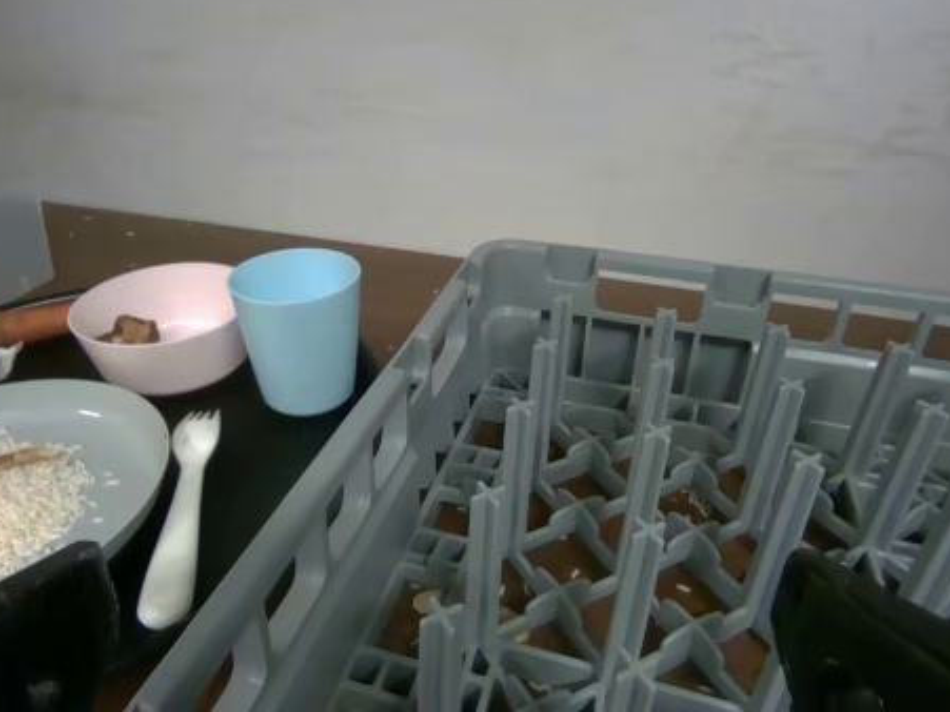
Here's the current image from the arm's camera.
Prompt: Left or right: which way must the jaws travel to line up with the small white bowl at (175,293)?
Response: Left

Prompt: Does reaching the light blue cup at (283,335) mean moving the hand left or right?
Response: Left

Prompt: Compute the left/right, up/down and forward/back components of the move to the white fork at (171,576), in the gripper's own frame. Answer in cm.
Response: 11.8 cm to the left / 15.4 cm down / 15.8 cm forward

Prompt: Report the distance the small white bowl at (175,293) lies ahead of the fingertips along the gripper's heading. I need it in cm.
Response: Around 39.0 cm

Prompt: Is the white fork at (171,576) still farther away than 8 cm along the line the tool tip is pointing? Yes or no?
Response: Yes

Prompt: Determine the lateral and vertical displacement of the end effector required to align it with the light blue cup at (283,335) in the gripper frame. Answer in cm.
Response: 8.6 cm to the left / 8.9 cm down

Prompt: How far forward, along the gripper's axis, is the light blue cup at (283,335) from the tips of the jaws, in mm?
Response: Around 272 mm

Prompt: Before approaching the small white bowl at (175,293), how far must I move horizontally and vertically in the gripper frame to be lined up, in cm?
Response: 19.1 cm to the left / 11.0 cm down

